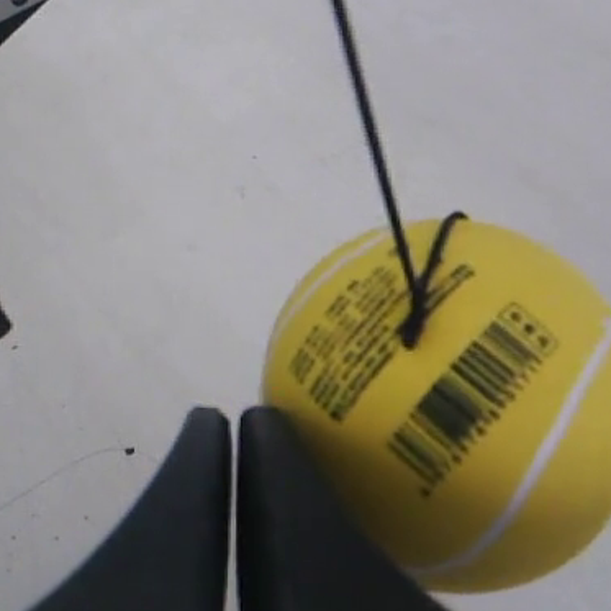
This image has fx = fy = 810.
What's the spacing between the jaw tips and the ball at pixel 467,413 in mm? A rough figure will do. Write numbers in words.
Thirty-six millimetres

